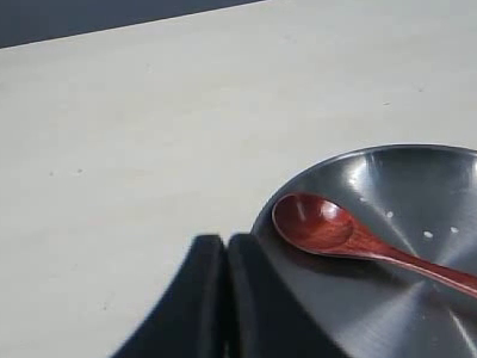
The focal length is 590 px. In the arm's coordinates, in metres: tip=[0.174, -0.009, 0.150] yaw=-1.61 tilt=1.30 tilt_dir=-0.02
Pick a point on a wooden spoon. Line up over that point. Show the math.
Wooden spoon: at (428, 270)
Spot straight below the gripper: below the picture
Offset right in the picture: about 0.096 m
Offset up in the picture: about 0.130 m
Picture right, in the arm's axes = (cos(yaw), sin(yaw)) = (cos(-1.61), sin(-1.61)) = (-0.039, -0.999)
Picture up, in the arm's axes = (-sin(yaw), cos(yaw)) = (0.999, -0.039)
Move = offset right * picture right + offset up * picture up = 0.096 * (-0.039, -0.999) + 0.130 * (0.999, -0.039) = (0.126, -0.101) m
Target = tip + move = (0.174, -0.009) + (0.126, -0.101) = (0.300, -0.110) m
Distance to move = sqrt(0.126^2 + (-0.101)^2) = 0.161 m
Lined up before the move (within 0.02 m)? 0.161 >= 0.02, so no
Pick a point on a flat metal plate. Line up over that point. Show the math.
Flat metal plate: at (435, 340)
Spot straight below the gripper: below the picture
Offset right in the picture: about 0.092 m
Offset up in the picture: about 0.097 m
Picture right, in the arm's axes = (cos(yaw), sin(yaw)) = (cos(-1.61), sin(-1.61)) = (-0.039, -0.999)
Picture up, in the arm's axes = (-sin(yaw), cos(yaw)) = (0.999, -0.039)
Move = offset right * picture right + offset up * picture up = 0.092 * (-0.039, -0.999) + 0.097 * (0.999, -0.039) = (0.093, -0.096) m
Target = tip + move = (0.174, -0.009) + (0.093, -0.096) = (0.267, -0.105) m
Distance to move = sqrt(0.093^2 + (-0.096)^2) = 0.134 m
Lined up before the move (within 0.02 m)? 0.134 >= 0.02, so no
